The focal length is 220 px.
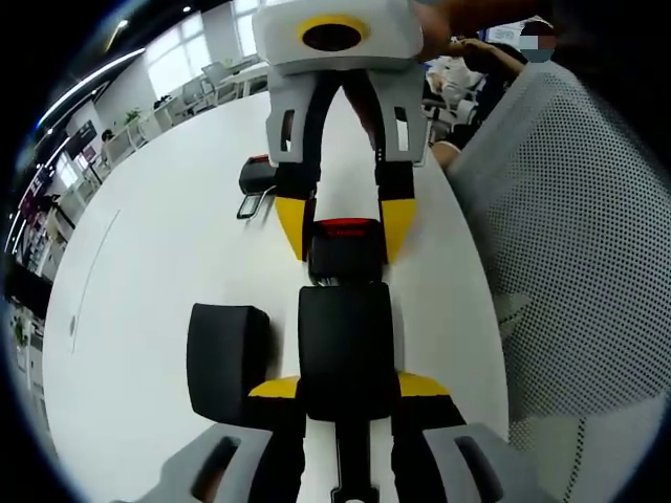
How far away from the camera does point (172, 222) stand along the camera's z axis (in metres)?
0.208

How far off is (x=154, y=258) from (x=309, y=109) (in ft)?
0.734

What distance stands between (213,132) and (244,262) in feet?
1.203

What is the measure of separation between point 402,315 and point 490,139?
0.636 feet

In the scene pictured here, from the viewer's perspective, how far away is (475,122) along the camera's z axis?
637 millimetres

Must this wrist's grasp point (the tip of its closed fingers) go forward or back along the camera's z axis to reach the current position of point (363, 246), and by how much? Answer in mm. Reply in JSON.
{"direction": "forward", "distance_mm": 34}

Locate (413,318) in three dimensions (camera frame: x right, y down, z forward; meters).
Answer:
(0.046, 0.036, 0.144)

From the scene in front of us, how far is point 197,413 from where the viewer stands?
0.310 ft

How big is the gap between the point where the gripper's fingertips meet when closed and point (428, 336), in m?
0.057

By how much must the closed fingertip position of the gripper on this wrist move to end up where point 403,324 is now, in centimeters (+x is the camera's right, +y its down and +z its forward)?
(3.5, -1.9, 2.7)

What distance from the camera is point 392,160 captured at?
12.4 cm

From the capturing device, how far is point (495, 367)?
0.120 m

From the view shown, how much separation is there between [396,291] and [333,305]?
59 mm

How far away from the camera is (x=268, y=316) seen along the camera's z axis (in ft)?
0.478

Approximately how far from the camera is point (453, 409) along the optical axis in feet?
0.216

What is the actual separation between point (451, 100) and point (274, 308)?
1.924 m

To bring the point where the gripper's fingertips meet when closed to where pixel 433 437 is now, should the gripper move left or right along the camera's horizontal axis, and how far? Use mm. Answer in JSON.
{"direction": "right", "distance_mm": 24}

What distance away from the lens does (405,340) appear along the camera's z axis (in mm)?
137

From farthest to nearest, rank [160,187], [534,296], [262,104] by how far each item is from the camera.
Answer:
[262,104] → [160,187] → [534,296]

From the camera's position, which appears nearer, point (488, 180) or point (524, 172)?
point (524, 172)

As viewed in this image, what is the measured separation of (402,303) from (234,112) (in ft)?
1.804

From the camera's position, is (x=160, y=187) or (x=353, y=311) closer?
(x=353, y=311)

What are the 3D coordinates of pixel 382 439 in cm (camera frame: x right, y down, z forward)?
(2.3, 10.8, 10.6)

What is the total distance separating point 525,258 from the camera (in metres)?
0.145

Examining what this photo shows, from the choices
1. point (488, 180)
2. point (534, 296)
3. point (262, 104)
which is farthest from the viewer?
point (262, 104)

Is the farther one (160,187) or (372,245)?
(160,187)

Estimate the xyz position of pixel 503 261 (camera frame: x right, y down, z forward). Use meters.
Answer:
(0.146, -0.004, 0.169)
